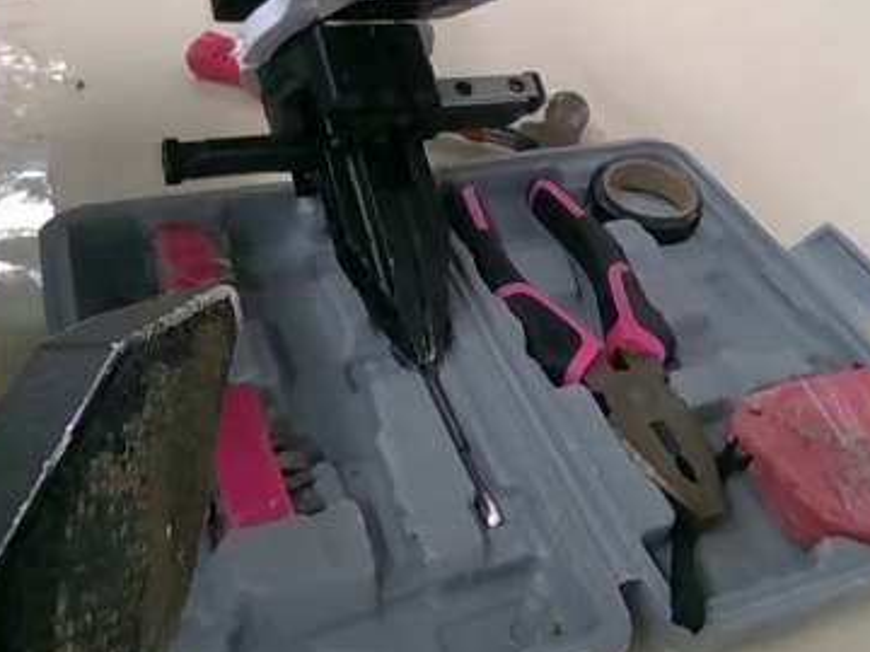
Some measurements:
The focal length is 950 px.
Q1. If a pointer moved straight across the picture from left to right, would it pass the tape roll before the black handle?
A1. No.

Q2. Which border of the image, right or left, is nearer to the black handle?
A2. Left.

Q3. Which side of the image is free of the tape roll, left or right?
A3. Left.

